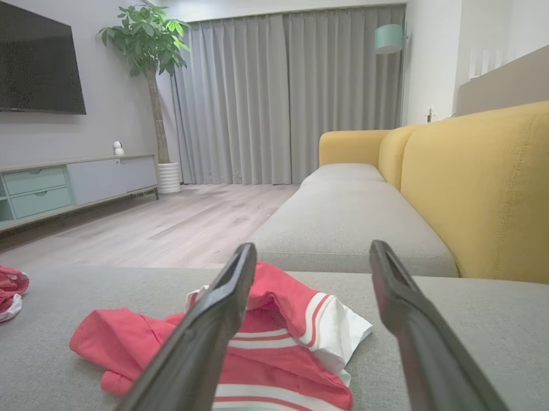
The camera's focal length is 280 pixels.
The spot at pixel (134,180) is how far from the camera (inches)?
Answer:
116.8 in.
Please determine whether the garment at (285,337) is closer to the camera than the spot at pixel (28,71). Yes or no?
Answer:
Yes.
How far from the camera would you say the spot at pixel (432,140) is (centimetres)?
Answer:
103.7 cm.
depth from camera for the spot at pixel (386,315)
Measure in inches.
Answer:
3.1 in.
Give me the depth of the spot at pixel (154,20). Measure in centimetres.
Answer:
320.5 cm.
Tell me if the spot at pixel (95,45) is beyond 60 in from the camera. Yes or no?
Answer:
Yes.
